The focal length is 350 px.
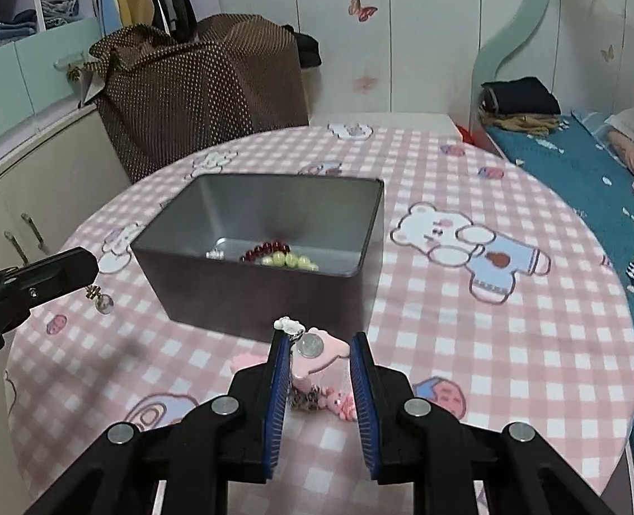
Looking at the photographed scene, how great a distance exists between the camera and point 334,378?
189mm

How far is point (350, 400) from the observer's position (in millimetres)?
173

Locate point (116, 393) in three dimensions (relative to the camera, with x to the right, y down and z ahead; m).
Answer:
(-0.132, 0.090, 0.187)

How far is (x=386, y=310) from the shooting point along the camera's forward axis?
0.223m

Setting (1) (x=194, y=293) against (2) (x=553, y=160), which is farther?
(2) (x=553, y=160)

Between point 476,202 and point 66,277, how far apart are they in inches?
13.11

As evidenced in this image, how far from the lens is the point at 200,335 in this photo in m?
0.223

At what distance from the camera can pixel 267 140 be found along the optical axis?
1.555ft

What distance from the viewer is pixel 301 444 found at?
16.0 centimetres

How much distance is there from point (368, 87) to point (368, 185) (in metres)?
1.404

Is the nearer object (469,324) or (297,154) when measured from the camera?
(469,324)

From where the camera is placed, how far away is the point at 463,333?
0.659 feet

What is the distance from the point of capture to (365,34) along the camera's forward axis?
49.47 inches

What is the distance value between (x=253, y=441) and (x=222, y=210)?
229 millimetres

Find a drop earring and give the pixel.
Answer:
[101,303]

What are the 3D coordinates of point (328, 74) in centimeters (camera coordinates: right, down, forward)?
(5.1, -82.1, 139.8)

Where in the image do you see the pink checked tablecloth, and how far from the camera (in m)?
(484,338), 0.195 m

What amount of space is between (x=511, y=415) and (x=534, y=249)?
0.155 meters

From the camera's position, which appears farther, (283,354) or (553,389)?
(553,389)
